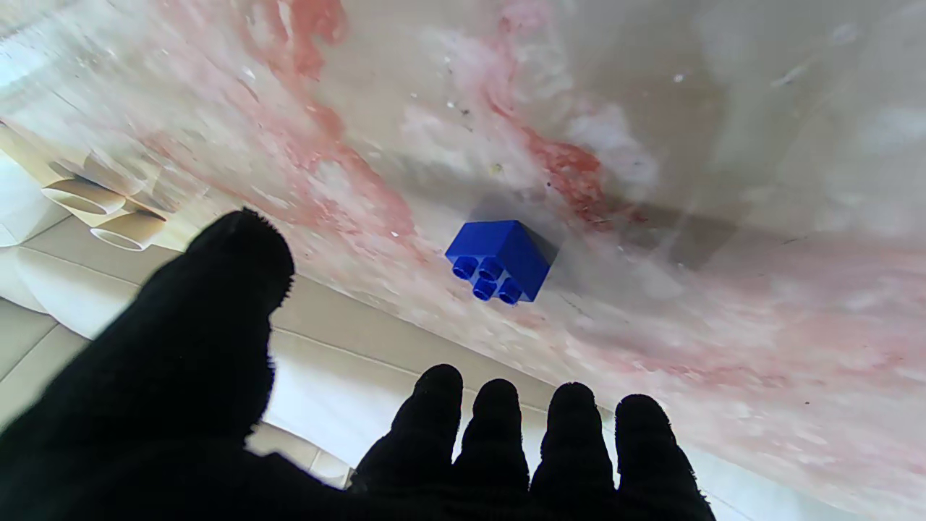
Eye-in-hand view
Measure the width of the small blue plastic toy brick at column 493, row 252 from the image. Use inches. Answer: About 1.8 in across.
